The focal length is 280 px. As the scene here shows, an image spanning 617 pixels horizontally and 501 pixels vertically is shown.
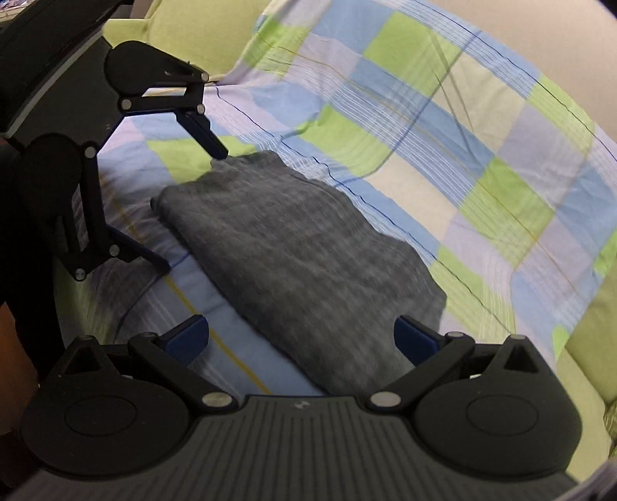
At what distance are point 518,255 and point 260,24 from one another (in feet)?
2.603

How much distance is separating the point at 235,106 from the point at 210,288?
0.402m

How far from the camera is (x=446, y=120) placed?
17.78 inches

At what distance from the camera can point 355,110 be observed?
1.700ft

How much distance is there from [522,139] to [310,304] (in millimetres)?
540

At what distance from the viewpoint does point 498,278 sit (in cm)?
41.1

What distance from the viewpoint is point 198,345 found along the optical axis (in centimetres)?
11.3

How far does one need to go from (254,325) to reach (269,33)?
702 mm

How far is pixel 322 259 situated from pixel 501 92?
514 mm

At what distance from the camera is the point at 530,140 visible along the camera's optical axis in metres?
0.382

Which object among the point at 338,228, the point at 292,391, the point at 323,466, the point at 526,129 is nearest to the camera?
the point at 323,466

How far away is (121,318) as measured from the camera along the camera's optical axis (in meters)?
0.150

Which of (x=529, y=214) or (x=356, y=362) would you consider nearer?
(x=356, y=362)

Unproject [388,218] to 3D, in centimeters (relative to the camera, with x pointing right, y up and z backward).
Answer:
(12.5, 4.6, -38.9)

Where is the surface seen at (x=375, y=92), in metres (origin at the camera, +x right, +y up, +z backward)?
(0.152, 0.322, -0.494)

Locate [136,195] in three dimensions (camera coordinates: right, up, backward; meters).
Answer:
(-0.138, 0.046, -0.204)

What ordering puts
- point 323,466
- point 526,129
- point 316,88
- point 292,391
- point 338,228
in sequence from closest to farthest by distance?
1. point 323,466
2. point 292,391
3. point 338,228
4. point 526,129
5. point 316,88

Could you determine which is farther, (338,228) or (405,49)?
(405,49)

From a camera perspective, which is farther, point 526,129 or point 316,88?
point 316,88

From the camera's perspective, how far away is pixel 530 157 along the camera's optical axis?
1.308 feet

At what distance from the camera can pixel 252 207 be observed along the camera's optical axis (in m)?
0.242

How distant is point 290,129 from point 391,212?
22.6cm

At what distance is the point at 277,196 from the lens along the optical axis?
0.266 meters
